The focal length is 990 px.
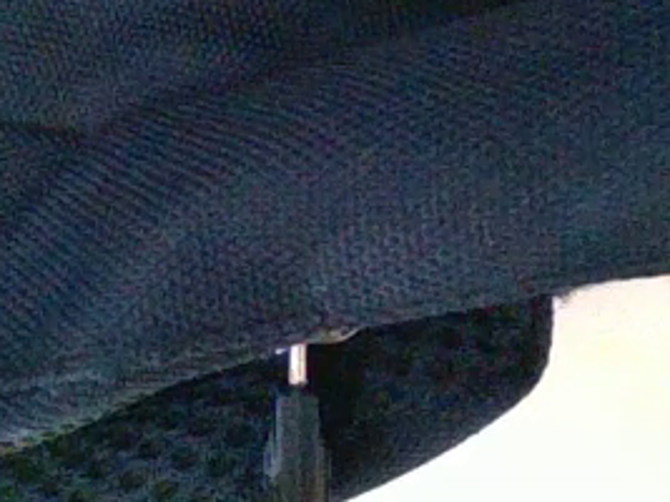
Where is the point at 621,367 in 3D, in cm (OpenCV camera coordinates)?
(4.0, 1.6, 13.9)

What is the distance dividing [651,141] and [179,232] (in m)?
0.038

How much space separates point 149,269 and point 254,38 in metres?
0.022

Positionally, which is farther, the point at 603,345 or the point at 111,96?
the point at 603,345

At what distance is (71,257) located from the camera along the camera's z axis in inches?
3.40

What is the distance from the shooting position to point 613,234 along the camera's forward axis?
78mm

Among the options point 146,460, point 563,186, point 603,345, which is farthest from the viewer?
point 603,345

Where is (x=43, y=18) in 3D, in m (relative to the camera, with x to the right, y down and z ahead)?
(-0.027, -0.021, 0.089)

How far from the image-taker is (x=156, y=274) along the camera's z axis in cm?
8.2

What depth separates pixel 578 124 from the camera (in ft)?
0.246

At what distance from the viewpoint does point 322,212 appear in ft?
0.257

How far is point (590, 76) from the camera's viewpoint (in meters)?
0.075

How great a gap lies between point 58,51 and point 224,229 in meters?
0.026

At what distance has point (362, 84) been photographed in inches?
3.12

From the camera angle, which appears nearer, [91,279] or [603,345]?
[91,279]

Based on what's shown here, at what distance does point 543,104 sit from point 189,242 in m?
0.030

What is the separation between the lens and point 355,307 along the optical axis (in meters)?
0.079

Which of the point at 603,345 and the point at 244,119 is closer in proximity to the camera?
the point at 244,119

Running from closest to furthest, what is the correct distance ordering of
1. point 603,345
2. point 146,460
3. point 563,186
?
point 563,186 < point 146,460 < point 603,345

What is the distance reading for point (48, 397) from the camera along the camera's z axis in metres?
0.089

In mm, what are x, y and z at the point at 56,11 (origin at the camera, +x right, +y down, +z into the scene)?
(-26, -22, 88)
